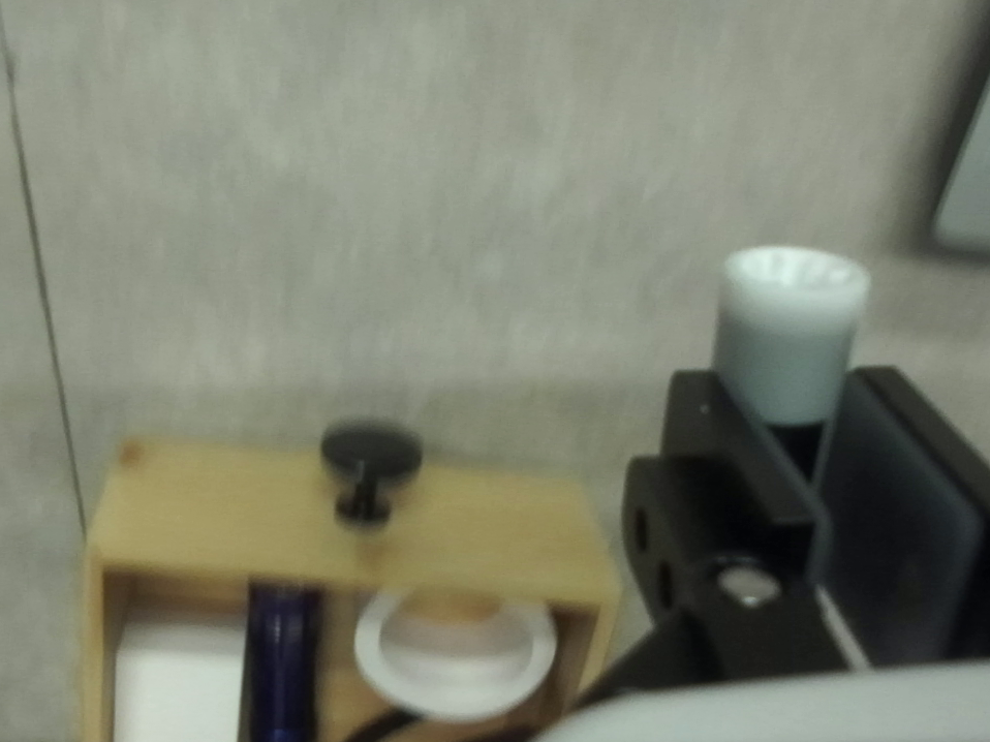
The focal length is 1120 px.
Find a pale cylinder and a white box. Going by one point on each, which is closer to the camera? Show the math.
Pale cylinder: pixel (793, 331), depth ≈ 14.6 cm
White box: pixel (179, 715), depth ≈ 38.2 cm
Compare the depths: 14.6 < 38.2
Answer: pale cylinder
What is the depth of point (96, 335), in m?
0.351
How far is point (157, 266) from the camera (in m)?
0.338
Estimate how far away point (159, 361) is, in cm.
35.7
